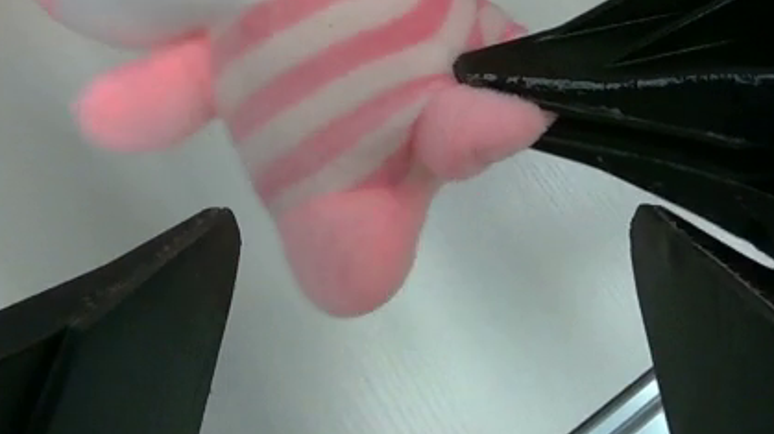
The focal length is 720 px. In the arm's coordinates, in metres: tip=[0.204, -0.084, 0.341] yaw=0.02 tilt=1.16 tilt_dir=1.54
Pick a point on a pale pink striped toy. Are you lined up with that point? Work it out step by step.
Pale pink striped toy: pixel (259, 2)
Going straight down, the gripper lands at: (376, 306)
Offset right in the image ~ -0.041 m
Offset up in the image ~ 0.057 m
Image right, in the arm's axes = (cos(yaw), sin(yaw)) = (cos(0.02), sin(0.02)) = (1.000, 0.020)
Image up, in the arm's axes = (-sin(yaw), cos(yaw)) = (-0.020, 1.000)
Move = offset right * image right + offset up * image up = -0.041 * (1.000, 0.020) + 0.057 * (-0.020, 1.000) = (-0.042, 0.056) m
New position = tip + move = (0.204, -0.084) + (-0.042, 0.056) = (0.162, -0.028) m
Distance to move = sqrt((-0.042)**2 + 0.056**2) = 0.070 m
Lined up (within 0.02 m)? 0.070 >= 0.02, so no
